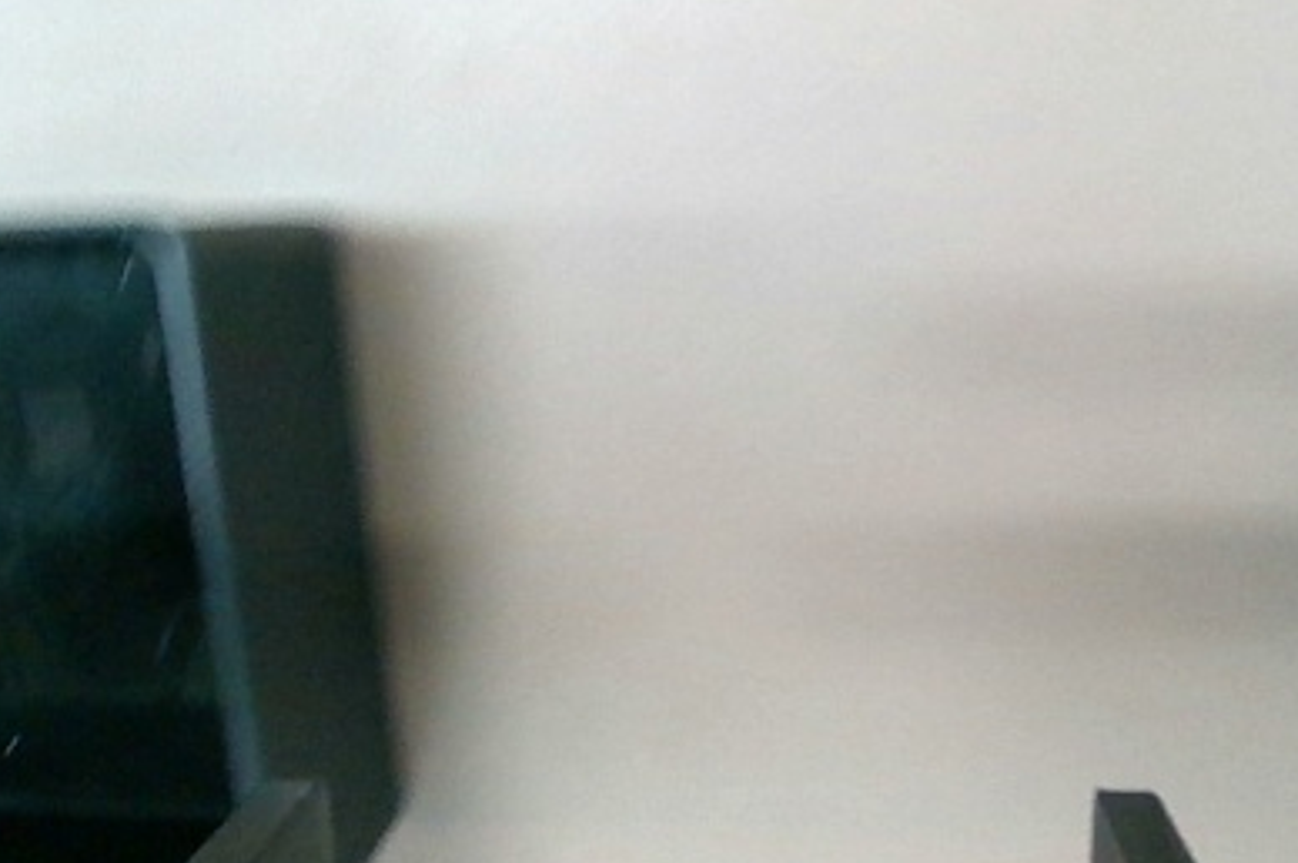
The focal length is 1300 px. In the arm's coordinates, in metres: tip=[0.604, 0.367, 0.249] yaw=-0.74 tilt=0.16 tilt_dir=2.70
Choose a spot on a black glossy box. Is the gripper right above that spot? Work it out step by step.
Black glossy box: at (91, 413)
Where the gripper would land: (894, 405)
Offset right in the image ≈ -0.272 m
Offset up in the image ≈ -0.003 m
Image right, in the arm's axes = (cos(yaw), sin(yaw)) = (cos(-0.74), sin(-0.74)) = (0.738, -0.674)
Image up, in the arm's axes = (-sin(yaw), cos(yaw)) = (0.674, 0.738)
Move = offset right × image right + offset up × image up = -0.272 × (0.738, -0.674) + (-0.003) × (0.674, 0.738) = (-0.203, 0.181) m
New position = tip + move = (0.604, 0.367) + (-0.203, 0.181) = (0.401, 0.548) m
Length of the move = √((-0.203)² + 0.181²) = 0.272 m
Lined up (within 0.02 m)? 0.272 ≥ 0.02, so no
